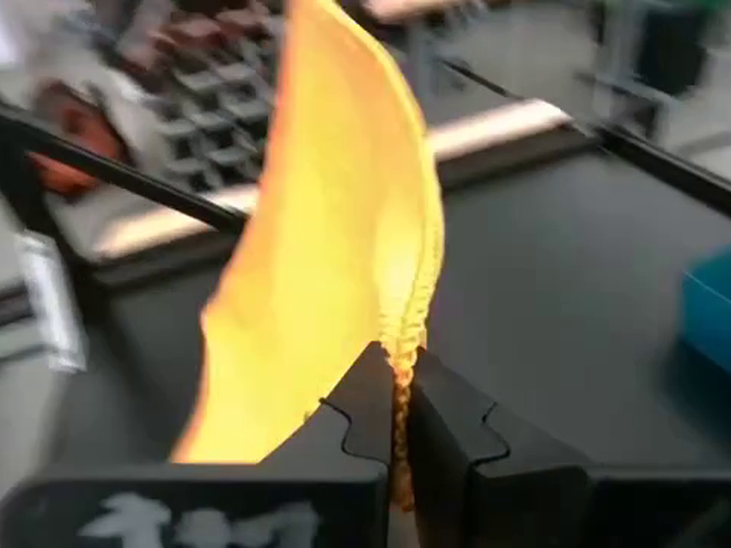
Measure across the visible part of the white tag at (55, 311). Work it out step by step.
Physical size ≈ 15.5 cm
Edges: (31, 231), (73, 370)
Size in pixels = √((73 − 31)² + (370 − 231)²) = 145 px
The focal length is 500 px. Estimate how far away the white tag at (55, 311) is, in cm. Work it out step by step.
Distance = focal length × physical size / size in pixels = 500 × 15.5 / 145 = 53.4 cm
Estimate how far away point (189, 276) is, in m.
0.600
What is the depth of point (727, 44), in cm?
294.4
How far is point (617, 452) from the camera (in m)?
0.345
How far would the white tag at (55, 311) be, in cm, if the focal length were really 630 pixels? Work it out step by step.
Distance = focal length × physical size / size in pixels = 630 × 15.5 / 145 = 67.3 cm
